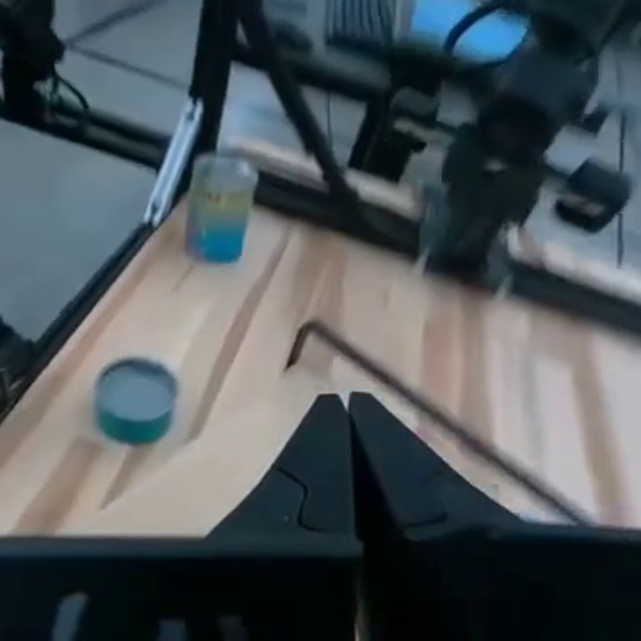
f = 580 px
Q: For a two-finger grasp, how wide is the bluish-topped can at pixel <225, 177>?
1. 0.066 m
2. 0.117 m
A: 1
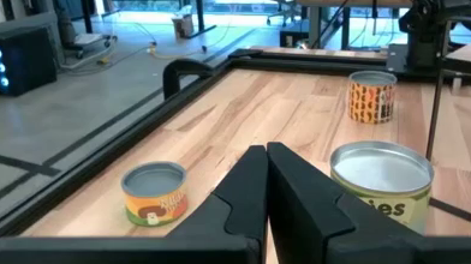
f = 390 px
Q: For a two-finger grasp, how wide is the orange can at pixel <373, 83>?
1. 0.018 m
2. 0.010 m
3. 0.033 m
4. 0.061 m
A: 4
